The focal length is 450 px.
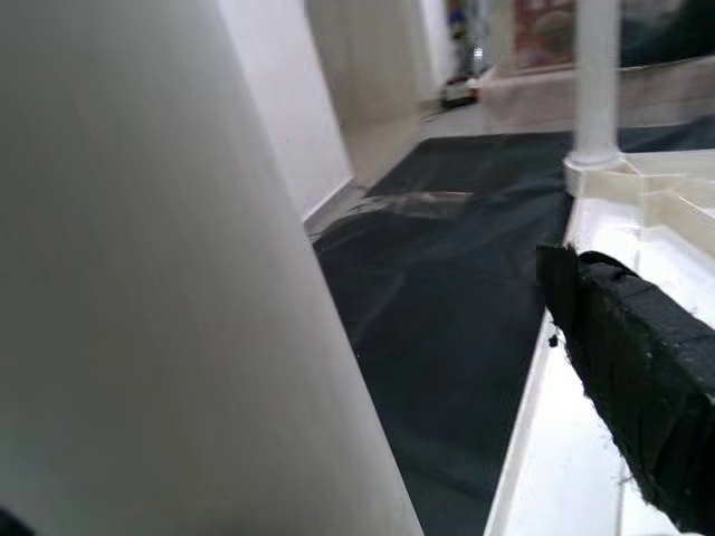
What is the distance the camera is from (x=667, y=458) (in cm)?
6.4

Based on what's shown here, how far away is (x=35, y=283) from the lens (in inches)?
1.91

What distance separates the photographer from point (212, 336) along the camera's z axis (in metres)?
0.061

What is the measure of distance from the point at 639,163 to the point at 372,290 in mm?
365

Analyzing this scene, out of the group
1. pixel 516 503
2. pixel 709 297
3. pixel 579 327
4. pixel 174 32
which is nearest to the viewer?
pixel 174 32

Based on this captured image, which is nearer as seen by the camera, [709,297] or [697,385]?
[697,385]

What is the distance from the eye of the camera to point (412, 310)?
1.281ft

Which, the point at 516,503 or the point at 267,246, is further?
the point at 516,503

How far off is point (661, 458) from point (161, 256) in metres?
0.075

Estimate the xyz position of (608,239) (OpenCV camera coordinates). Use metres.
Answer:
(0.243, -0.022, 0.433)

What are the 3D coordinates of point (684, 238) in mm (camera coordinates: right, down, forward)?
(308, -22, 419)

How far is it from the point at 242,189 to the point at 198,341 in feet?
0.071

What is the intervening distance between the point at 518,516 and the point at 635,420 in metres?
0.191

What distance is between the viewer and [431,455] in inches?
10.52

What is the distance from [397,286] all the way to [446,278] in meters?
0.049

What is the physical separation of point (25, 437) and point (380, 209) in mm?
534

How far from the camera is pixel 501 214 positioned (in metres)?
0.544

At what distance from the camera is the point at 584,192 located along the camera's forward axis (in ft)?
1.726

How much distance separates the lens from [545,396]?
0.284 metres

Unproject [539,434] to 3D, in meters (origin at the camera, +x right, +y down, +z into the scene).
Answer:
(0.106, 0.101, 0.261)

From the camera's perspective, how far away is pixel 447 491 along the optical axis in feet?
0.812

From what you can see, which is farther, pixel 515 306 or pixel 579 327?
pixel 515 306

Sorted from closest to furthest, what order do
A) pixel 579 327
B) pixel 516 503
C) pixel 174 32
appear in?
pixel 174 32 → pixel 579 327 → pixel 516 503
